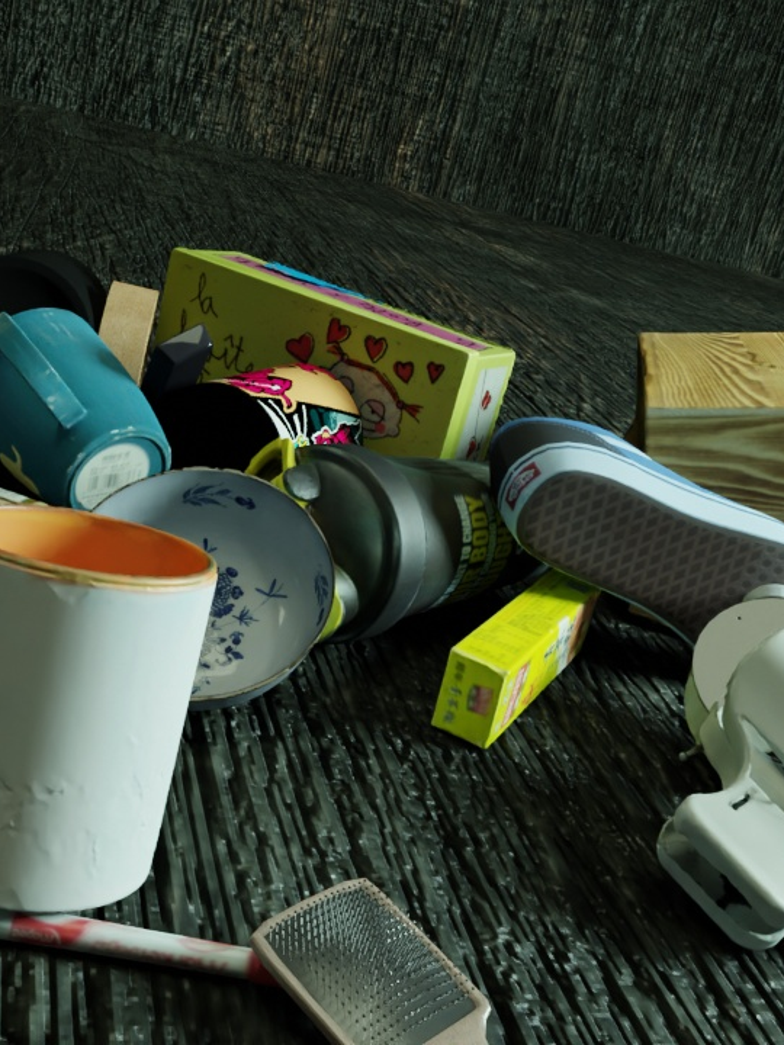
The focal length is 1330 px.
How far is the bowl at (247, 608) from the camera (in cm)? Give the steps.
Edge pixels: (165, 471), (271, 689)
Real span parallel to the image plane ≈ 10.2 cm
Apparent span = √((271 - 165)² + (689 - 471)²) = 242 px
Depth = focal length × real span / apparent span = 1330 × 10.2 / 242 = 56.1 cm
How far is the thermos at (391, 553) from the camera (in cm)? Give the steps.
Edge pixels: (276, 442), (370, 638)
Real span parallel to the image plane ≈ 11.2 cm
Apparent span = √((370 - 276)² + (638 - 442)²) = 217 px
Depth = focal length × real span / apparent span = 1330 × 11.2 / 217 = 68.6 cm
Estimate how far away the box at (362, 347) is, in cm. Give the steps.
Edge pixels: (159, 294), (497, 420)
Real span parallel to the image plane ≈ 22.8 cm
Apparent span = √((497 - 159)² + (420 - 294)²) = 361 px
Depth = focal length × real span / apparent span = 1330 × 22.8 / 361 = 84.0 cm
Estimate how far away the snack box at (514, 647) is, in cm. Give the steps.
Edge pixels: (578, 583), (438, 729)
Real span parallel to the image plane ≈ 9.7 cm
Apparent span = √((578 - 438)² + (729 - 583)²) = 202 px
Depth = focal length × real span / apparent span = 1330 × 9.7 / 202 = 63.9 cm
